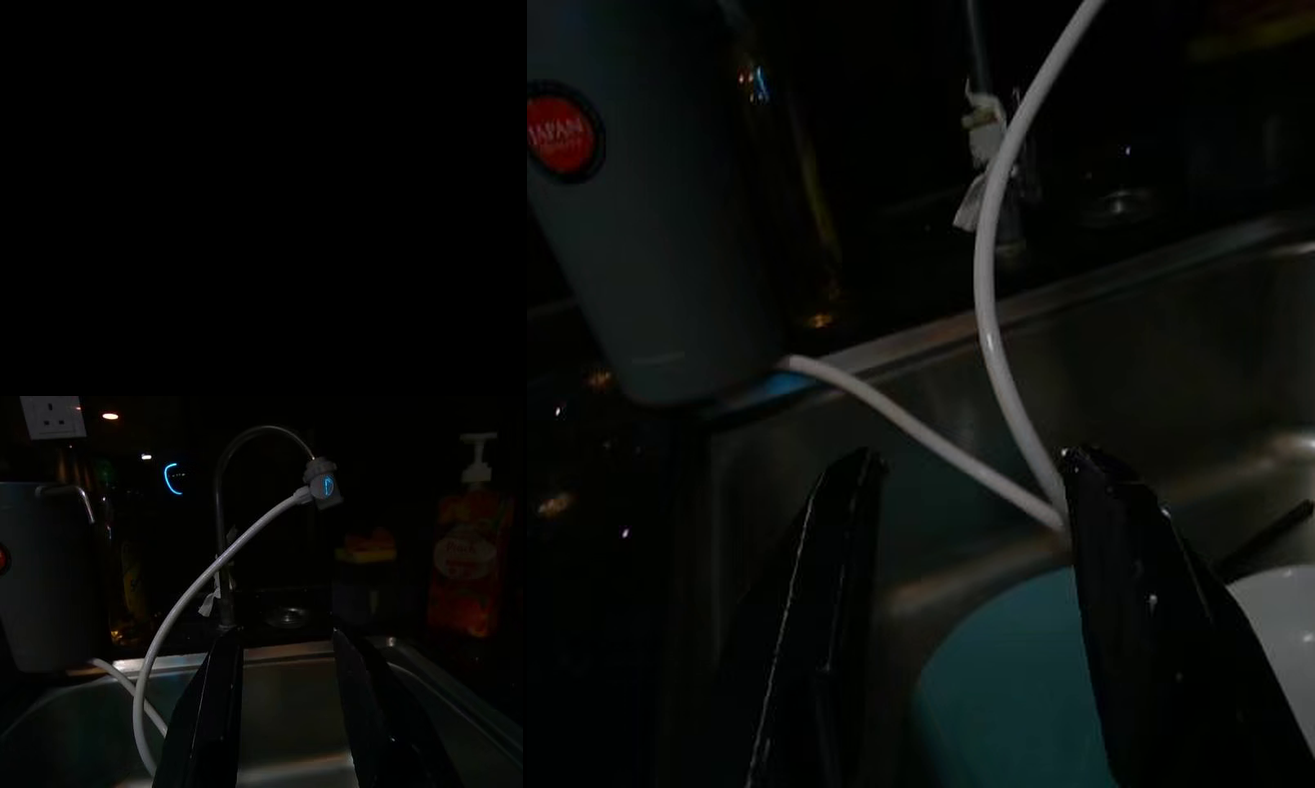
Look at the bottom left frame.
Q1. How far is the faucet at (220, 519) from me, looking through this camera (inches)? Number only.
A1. 19.1

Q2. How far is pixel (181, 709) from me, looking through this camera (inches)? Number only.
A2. 2.8

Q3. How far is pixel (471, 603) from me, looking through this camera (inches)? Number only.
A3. 17.2

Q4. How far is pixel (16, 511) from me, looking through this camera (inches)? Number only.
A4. 14.6

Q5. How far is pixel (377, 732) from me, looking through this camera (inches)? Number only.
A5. 2.7

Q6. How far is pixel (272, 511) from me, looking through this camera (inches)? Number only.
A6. 15.5

